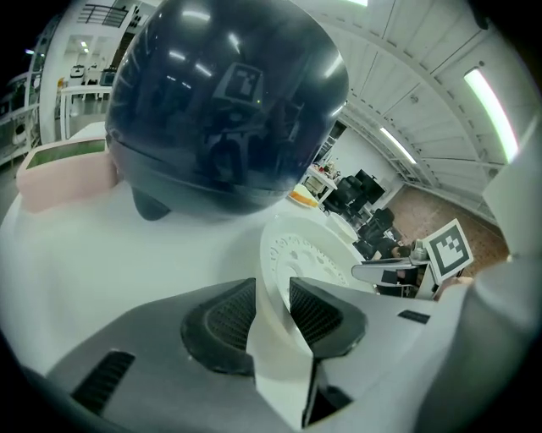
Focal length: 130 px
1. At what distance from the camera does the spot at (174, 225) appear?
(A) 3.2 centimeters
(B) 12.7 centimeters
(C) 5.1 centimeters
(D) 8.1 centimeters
(B)
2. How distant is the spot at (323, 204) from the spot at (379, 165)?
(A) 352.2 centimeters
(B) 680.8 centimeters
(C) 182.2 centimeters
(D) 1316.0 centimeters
(A)
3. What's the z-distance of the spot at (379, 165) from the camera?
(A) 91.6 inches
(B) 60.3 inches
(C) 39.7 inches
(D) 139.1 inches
(D)
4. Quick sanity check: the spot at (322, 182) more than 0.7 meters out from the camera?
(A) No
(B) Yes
(B)
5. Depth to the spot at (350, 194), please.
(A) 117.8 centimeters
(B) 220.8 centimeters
(B)
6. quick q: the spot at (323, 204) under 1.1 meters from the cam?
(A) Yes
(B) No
(B)
